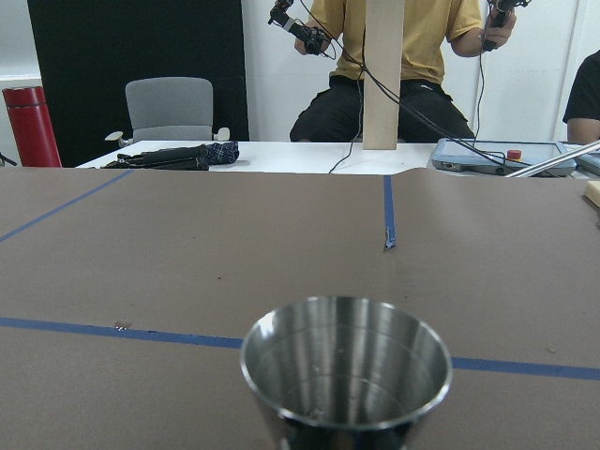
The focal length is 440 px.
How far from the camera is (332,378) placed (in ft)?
0.70

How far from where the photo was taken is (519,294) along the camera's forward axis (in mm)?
335

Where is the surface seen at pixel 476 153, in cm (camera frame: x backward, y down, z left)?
(-97.2, -16.5, -39.3)

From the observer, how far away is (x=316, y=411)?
0.680 ft

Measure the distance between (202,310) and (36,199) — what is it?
0.39m

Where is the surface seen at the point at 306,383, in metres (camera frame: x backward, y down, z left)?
(-0.209, 0.075, -0.003)

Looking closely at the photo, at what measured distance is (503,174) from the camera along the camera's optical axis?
3.178 feet

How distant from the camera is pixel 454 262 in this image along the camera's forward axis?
1.268 ft

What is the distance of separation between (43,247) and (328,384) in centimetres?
36.2

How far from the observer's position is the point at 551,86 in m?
2.26

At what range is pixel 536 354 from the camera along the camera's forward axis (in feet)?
0.89

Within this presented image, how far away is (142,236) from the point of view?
1.506 ft

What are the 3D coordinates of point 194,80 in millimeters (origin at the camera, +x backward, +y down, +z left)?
(-2238, -756, 544)

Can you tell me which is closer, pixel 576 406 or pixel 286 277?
pixel 576 406

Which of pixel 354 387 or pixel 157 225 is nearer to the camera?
pixel 354 387

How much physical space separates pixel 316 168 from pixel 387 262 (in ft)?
2.30

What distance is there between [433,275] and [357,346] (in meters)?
0.17

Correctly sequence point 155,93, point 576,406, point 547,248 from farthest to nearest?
point 155,93 > point 547,248 > point 576,406

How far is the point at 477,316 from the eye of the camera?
1.021 ft

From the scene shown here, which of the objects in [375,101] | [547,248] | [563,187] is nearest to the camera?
[547,248]

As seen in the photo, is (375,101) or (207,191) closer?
(207,191)

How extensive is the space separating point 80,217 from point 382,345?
43.1cm

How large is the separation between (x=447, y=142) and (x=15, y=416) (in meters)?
1.10
